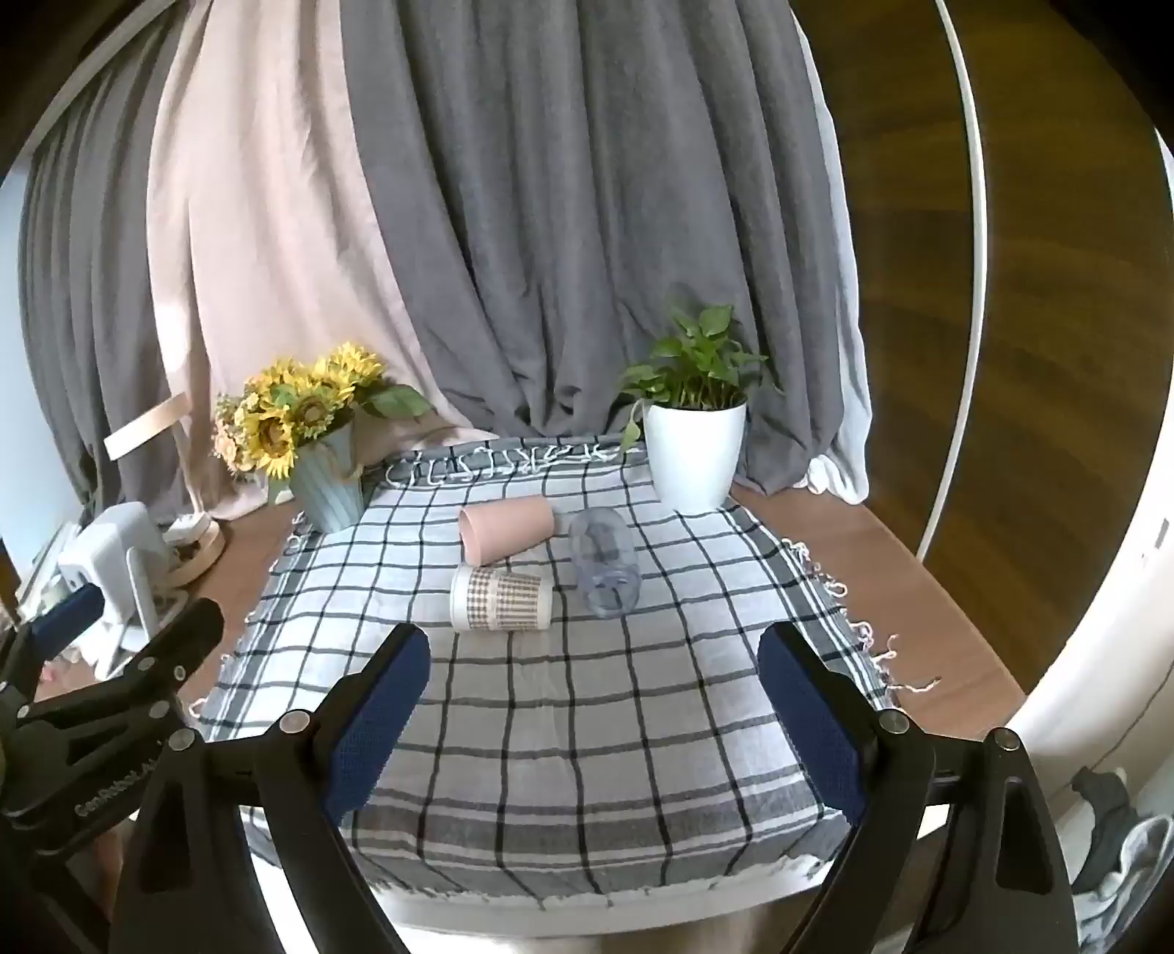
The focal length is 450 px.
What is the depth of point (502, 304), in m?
0.616
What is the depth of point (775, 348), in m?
0.557
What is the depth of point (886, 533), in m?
0.544
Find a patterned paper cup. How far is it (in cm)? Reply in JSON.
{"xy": [486, 597], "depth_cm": 41.6}
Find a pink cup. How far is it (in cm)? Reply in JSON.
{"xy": [499, 528], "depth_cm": 52.3}
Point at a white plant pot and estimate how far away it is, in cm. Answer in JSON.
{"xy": [695, 448], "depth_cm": 55.8}
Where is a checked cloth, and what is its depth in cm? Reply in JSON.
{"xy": [585, 756], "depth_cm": 32.0}
